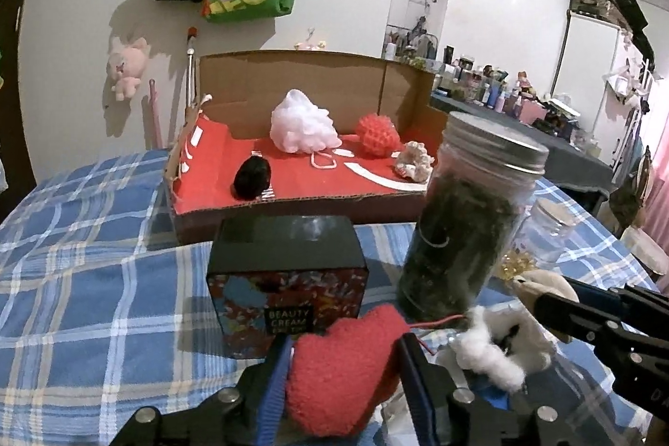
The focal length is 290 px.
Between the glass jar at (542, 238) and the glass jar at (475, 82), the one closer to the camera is the glass jar at (542, 238).
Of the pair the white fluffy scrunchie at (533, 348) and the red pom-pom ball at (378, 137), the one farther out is the red pom-pom ball.
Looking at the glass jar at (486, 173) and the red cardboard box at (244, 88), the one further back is the red cardboard box.
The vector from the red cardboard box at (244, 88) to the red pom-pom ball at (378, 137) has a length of 204 millimeters.
